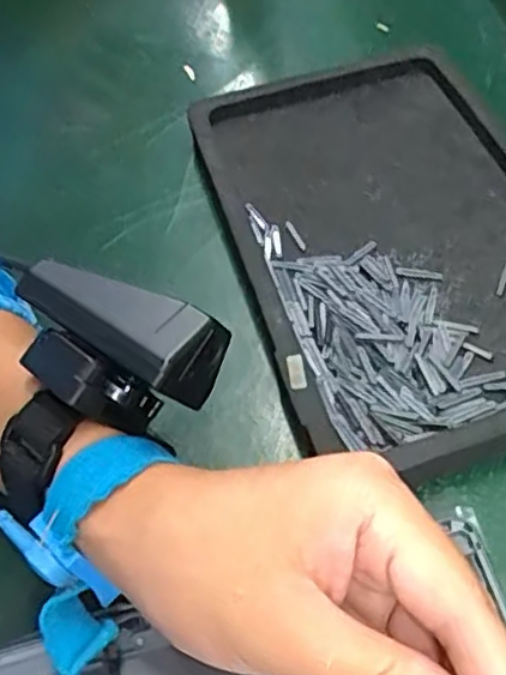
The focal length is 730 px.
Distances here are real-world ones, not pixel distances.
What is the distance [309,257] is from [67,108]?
0.667 ft

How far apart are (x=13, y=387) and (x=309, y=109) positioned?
0.767 ft

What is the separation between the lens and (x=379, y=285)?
0.33m

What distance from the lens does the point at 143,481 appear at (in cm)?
22.2

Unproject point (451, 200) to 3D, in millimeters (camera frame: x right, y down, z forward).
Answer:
(100, -69, 360)

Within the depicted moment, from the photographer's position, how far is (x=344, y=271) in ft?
1.12

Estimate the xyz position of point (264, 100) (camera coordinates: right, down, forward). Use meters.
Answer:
(0.007, -0.135, 0.414)

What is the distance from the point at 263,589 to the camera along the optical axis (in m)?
0.19

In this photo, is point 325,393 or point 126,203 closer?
point 325,393

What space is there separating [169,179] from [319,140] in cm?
8.4

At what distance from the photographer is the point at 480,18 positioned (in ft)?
1.47

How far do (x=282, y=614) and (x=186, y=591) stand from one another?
0.03m

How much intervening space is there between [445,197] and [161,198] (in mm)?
152

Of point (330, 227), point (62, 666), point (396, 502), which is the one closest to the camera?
point (396, 502)

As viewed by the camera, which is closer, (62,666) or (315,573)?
(315,573)

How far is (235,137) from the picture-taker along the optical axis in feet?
1.30

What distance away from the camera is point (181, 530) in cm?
20.3

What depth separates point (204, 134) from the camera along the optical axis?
40.2cm

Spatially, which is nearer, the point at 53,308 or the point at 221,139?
the point at 53,308

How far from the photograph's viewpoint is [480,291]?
1.080ft

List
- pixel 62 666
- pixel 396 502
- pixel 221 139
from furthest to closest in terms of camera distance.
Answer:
pixel 221 139 → pixel 62 666 → pixel 396 502

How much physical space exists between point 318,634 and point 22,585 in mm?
146

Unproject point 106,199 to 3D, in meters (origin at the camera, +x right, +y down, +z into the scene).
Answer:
(-0.080, -0.076, 0.412)
